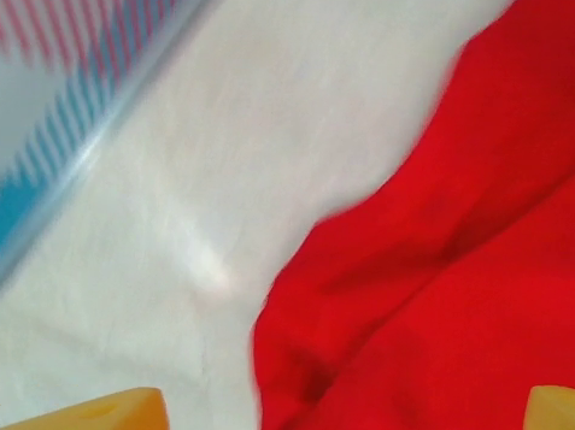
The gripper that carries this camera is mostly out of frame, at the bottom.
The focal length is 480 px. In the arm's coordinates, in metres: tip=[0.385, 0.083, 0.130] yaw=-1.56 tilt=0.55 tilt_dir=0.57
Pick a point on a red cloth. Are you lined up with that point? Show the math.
Red cloth: pixel (547, 243)
Going straight down, the gripper lands at: (423, 319)
Error right in the picture ≈ 0.047 m
Error up in the picture ≈ 0.031 m
Picture right, in the arm's axes = (cos(yaw), sin(yaw)) = (cos(-1.56), sin(-1.56)) = (0.011, -1.000)
Picture up, in the arm's axes = (-sin(yaw), cos(yaw)) = (1.000, 0.011)
Move = error right × picture right + error up × picture up = 0.047 × (0.011, -1.000) + 0.031 × (1.000, 0.011) = (0.032, -0.047) m
Goal = tip + move = (0.385, 0.083) + (0.032, -0.047) = (0.417, 0.036) m
Distance to move = √(0.032² + (-0.047)²) = 0.057 m
Lined up (within 0.02 m)? 0.057 ≥ 0.02, so no
